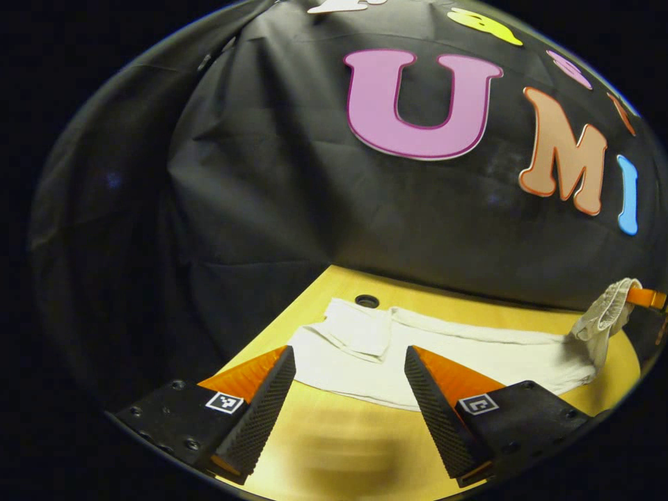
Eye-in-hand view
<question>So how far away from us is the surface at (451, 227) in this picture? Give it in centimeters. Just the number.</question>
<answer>41.7</answer>
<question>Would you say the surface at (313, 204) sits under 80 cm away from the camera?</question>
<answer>yes</answer>
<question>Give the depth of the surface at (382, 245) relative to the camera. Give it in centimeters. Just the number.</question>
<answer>49.6</answer>
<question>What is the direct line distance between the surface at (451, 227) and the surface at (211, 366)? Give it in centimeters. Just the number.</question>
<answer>73.3</answer>
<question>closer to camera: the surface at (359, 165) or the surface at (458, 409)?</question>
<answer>surface at (458, 409)</answer>
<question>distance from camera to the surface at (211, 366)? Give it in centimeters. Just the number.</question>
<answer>47.7</answer>
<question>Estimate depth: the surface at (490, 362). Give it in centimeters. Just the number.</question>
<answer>27.2</answer>
